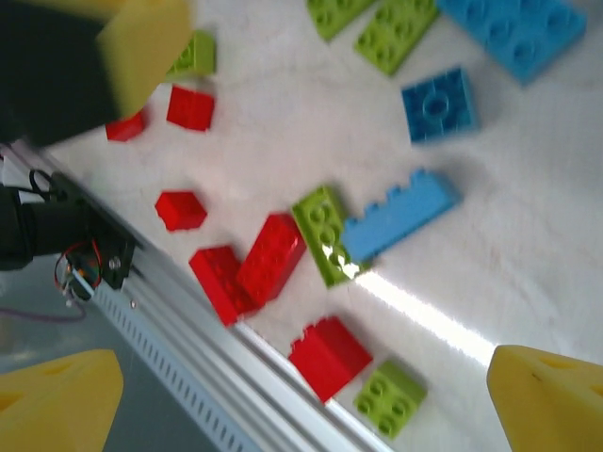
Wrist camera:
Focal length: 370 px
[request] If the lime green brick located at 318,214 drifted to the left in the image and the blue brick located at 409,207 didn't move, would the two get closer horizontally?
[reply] No.
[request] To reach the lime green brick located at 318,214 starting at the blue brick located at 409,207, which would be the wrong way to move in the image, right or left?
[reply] Right.
